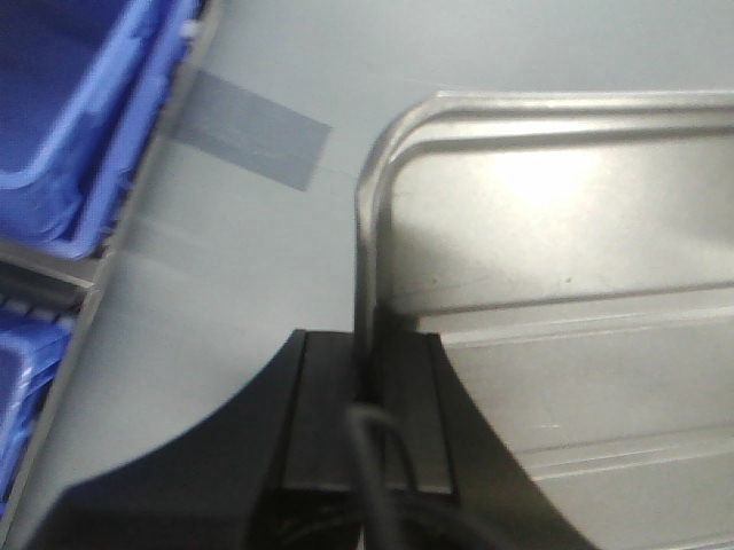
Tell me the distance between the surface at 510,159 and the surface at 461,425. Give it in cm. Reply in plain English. It's about 7.0 cm.
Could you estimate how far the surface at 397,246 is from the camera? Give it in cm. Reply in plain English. Around 12.9 cm.
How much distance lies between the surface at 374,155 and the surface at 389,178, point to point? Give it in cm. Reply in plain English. Around 1.1 cm, point to point.
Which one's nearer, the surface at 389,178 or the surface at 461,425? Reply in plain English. The surface at 461,425, it seems.
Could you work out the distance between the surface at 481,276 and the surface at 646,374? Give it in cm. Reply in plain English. Approximately 6.4 cm.
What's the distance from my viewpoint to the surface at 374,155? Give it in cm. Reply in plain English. 13.1 cm from the camera.
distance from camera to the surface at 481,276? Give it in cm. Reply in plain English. The surface at 481,276 sits about 13.7 cm away.
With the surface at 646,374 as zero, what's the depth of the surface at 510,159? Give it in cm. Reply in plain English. Depth difference is -3.1 cm.
